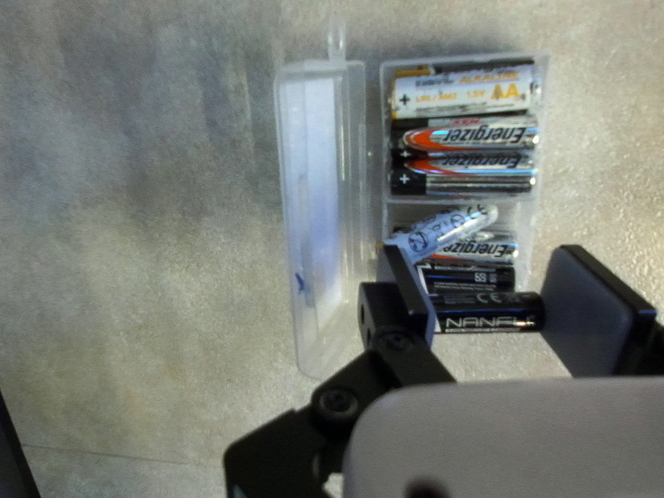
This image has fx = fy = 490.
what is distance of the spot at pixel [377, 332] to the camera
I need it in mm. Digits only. 119
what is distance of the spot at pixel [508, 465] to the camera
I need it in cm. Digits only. 7.0
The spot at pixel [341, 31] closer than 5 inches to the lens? No
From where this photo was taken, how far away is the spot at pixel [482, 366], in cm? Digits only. 23.5
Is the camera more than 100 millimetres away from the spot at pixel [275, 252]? Yes
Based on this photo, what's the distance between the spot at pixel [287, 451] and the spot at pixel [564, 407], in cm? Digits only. 5.0
